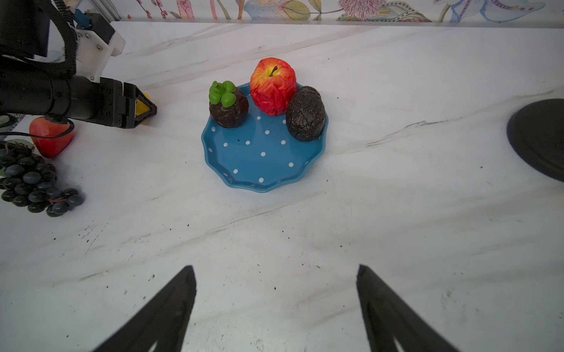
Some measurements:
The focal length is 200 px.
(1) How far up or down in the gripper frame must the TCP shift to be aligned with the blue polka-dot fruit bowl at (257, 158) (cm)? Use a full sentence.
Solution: The up/down offset of the blue polka-dot fruit bowl at (257, 158) from the tool axis, in the gripper frame, is 3.3 centimetres down.
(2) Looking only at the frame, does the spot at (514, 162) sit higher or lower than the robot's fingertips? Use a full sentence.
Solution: In the frame, the spot at (514, 162) appears higher than the robot's fingertips.
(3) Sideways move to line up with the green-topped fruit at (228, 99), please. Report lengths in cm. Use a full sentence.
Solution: The arm's lateral step to align the jaws with the green-topped fruit at (228, 99) is 7.0 centimetres left.
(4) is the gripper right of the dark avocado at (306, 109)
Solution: Nope
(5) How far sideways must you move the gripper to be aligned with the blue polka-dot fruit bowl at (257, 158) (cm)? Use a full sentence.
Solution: The arm's lateral step to align the jaws with the blue polka-dot fruit bowl at (257, 158) is 3.0 centimetres left.
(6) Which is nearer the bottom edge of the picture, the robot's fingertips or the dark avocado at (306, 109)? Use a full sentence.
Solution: The robot's fingertips are closer to the bottom edge than the dark avocado at (306, 109).
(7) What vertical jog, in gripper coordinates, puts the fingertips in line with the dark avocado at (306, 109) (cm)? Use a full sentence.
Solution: The up/down move of the end effector in its own frame that lines it up with the dark avocado at (306, 109) is 3.8 centimetres up.
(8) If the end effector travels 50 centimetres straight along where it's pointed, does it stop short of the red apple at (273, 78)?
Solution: Nope
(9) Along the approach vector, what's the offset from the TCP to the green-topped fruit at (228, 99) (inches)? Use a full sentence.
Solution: Looking down the gripper's axis, the fingertips are behind the green-topped fruit at (228, 99) by 9.1 inches.
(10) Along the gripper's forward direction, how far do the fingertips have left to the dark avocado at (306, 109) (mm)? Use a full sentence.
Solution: The axial distance from the jaws to the dark avocado at (306, 109) is 199 millimetres.
